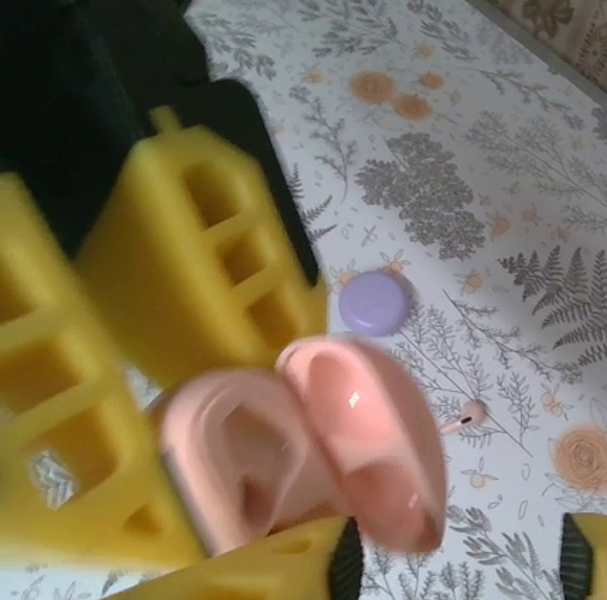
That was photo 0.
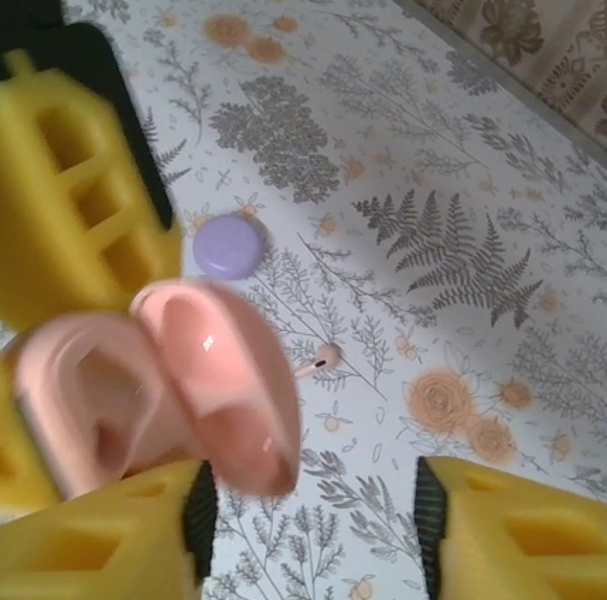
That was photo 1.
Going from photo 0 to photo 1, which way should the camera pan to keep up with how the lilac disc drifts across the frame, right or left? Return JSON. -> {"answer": "left"}
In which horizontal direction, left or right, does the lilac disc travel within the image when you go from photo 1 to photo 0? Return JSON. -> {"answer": "right"}
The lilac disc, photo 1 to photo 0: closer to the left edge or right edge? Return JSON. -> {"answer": "right edge"}
